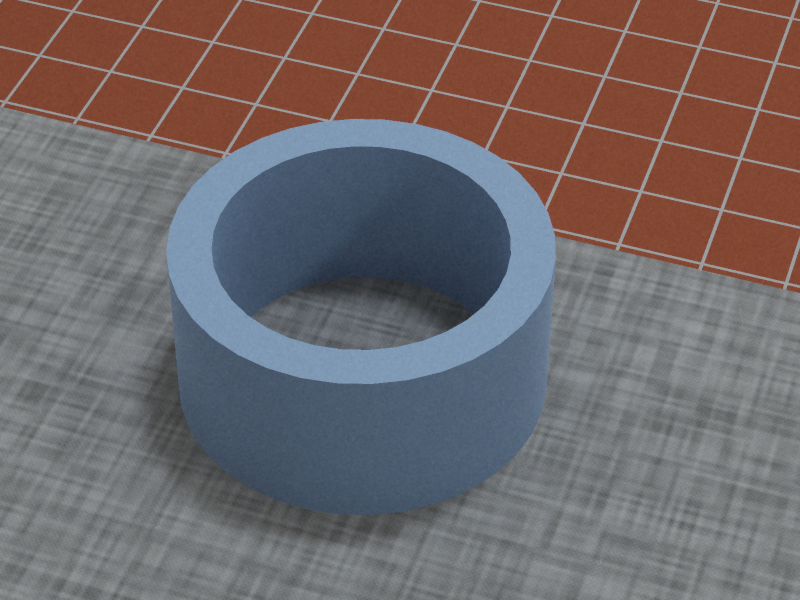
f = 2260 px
The spot at (499, 205) is at a depth of 0.585 m.
The camera sees the spot at (681, 291) at a depth of 0.632 m.
The depth of the spot at (182, 214) is 0.582 m.
Along the camera's viewing axis, the spot at (411, 179) is 0.607 m out.
The camera is separated from the spot at (279, 452) by 0.563 m.
The depth of the spot at (411, 302) is 0.628 m.
Measured from the camera, the spot at (315, 264) is 0.628 m away.
